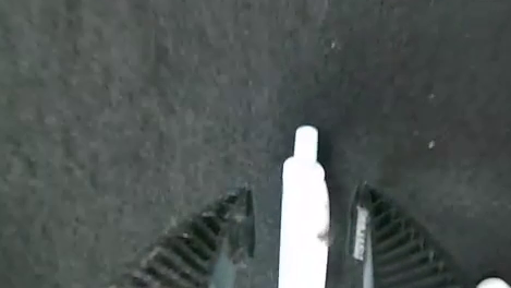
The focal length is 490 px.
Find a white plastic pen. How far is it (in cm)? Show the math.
Location: (304, 241)
Edges: (279, 264), (326, 266)
Apparent span = sqrt((326 - 279)**2 + (266 - 264)**2) = 47 px
Actual span ~ 1.2 cm
Distance from the camera = focal length * actual span / apparent span = 490 * 1.2 / 47 = 12.5 cm
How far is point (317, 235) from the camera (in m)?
0.12
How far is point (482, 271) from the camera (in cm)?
15.0
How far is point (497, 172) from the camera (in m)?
0.14
